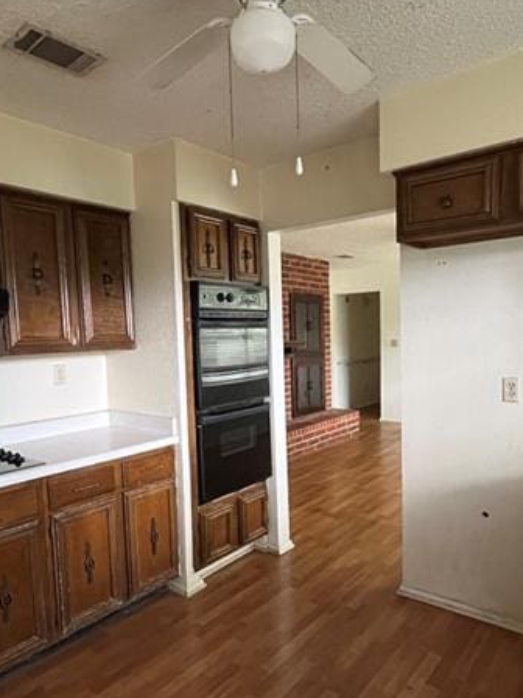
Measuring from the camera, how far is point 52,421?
2896 millimetres

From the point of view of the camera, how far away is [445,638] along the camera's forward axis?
2373mm

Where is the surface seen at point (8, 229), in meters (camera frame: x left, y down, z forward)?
(1.19, -0.55, 2.47)

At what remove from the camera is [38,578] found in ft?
7.38

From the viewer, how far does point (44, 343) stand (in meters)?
2.58

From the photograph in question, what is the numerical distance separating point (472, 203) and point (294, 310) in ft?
13.8

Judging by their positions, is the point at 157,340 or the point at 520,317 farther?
the point at 157,340

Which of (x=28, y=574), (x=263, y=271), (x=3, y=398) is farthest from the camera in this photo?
(x=263, y=271)

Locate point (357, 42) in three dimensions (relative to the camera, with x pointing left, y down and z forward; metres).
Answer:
(-0.34, -1.10, 1.97)

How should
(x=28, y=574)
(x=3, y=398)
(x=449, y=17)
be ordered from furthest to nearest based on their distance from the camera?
(x=3, y=398), (x=28, y=574), (x=449, y=17)

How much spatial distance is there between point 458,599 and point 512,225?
1.83m

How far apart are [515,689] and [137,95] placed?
2.91m

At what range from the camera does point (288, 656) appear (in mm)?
2279

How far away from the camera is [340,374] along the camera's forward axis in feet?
26.0

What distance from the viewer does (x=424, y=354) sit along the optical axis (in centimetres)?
268

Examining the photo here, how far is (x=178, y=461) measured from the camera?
2883 mm

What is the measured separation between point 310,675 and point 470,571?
3.19 feet

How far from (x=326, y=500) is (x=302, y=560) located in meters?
1.15

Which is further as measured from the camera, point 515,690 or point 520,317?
point 520,317

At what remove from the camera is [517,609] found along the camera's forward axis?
2415 millimetres

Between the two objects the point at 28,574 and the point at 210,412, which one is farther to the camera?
the point at 210,412

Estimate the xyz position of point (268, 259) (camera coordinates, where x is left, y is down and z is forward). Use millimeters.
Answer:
(-42, -558, 3375)

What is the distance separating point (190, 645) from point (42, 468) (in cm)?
108
